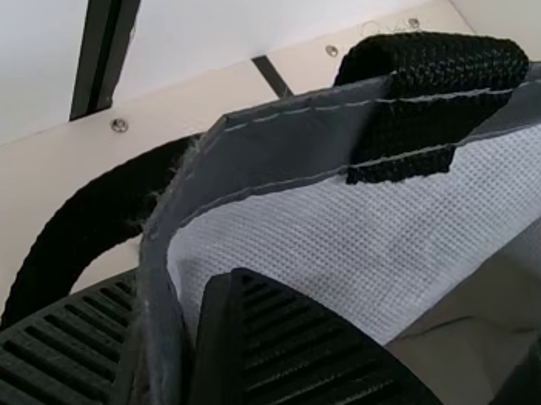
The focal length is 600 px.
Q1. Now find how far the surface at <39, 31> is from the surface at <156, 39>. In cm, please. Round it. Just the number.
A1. 11

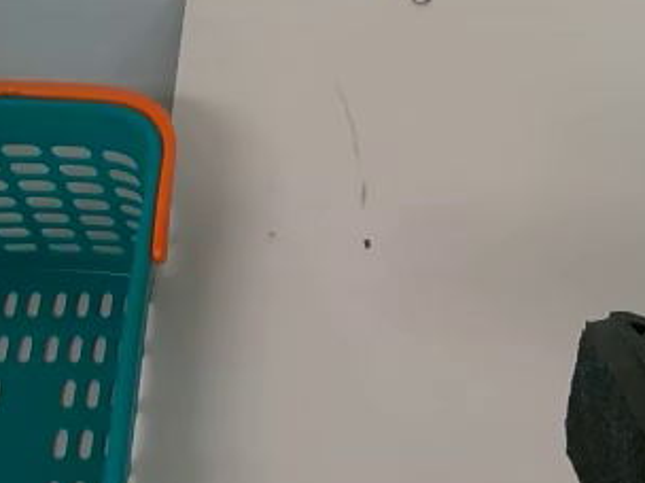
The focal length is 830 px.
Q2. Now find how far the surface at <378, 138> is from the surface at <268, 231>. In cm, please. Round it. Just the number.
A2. 10

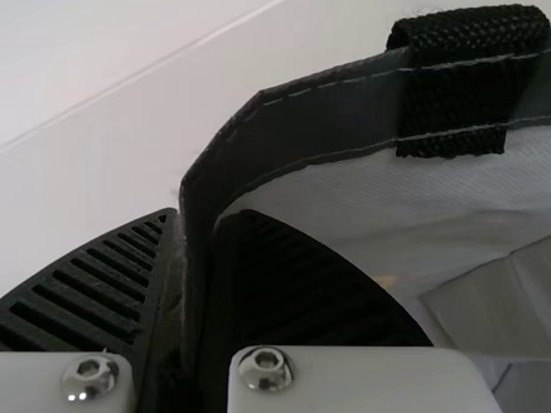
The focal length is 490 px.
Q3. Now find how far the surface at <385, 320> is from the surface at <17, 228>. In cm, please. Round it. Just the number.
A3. 44

